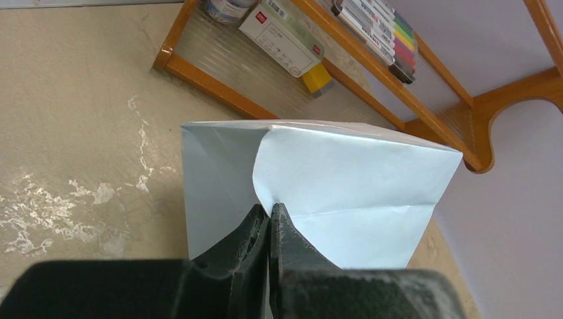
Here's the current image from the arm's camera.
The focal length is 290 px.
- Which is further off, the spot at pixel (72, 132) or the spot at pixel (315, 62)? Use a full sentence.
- As for the spot at pixel (72, 132) and the spot at pixel (315, 62), the farther away is the spot at pixel (315, 62).
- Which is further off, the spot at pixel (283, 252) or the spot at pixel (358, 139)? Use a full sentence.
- As for the spot at pixel (283, 252) and the spot at pixel (358, 139), the farther away is the spot at pixel (358, 139).
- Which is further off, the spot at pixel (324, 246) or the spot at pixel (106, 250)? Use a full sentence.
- As for the spot at pixel (324, 246) and the spot at pixel (106, 250), the farther away is the spot at pixel (106, 250).
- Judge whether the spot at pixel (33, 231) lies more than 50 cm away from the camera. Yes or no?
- No.
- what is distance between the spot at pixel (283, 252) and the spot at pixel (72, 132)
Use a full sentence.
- The distance of the spot at pixel (283, 252) from the spot at pixel (72, 132) is about 26.5 cm.
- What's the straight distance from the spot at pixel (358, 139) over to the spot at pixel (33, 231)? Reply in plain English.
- Straight-line distance, the spot at pixel (358, 139) to the spot at pixel (33, 231): 25.9 cm.
